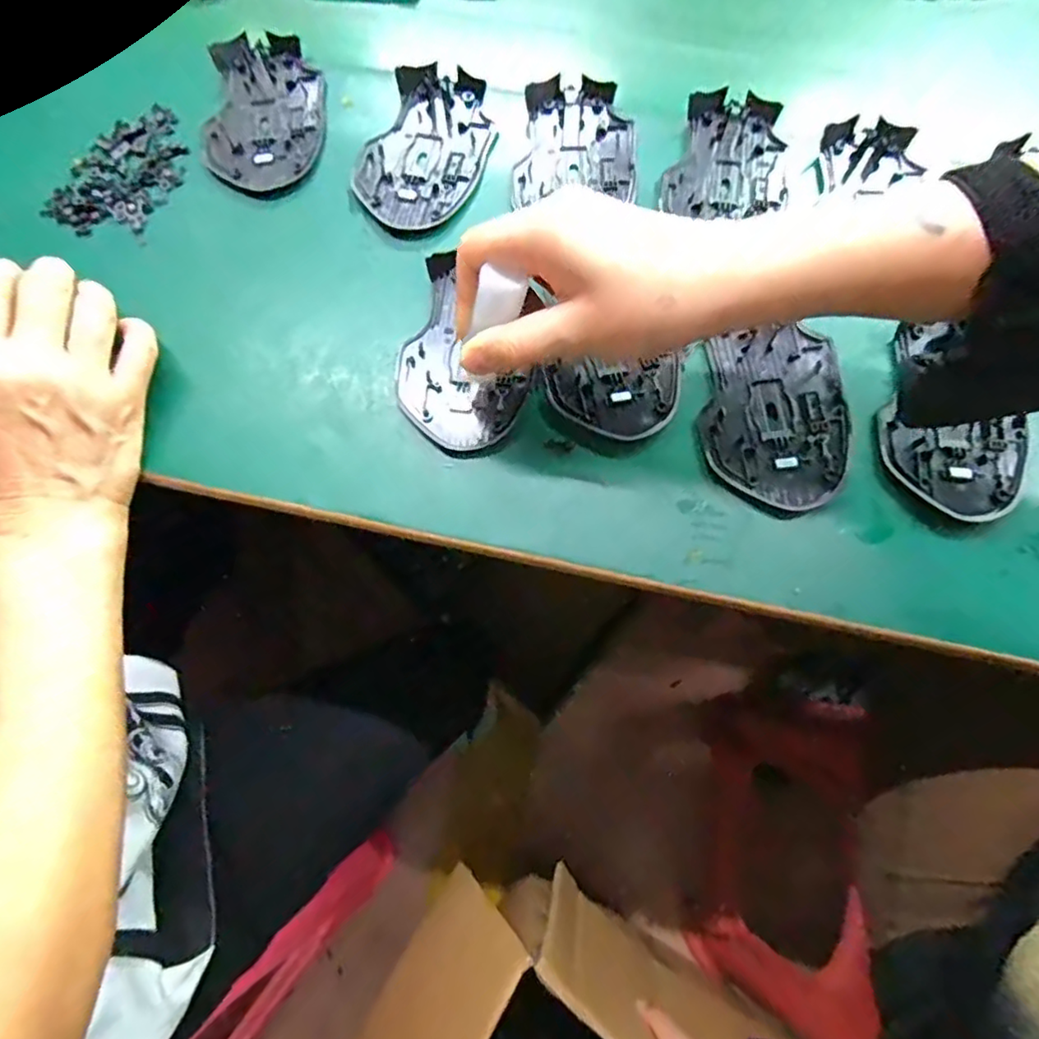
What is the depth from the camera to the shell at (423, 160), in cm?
36.3
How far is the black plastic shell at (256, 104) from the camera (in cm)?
37.3
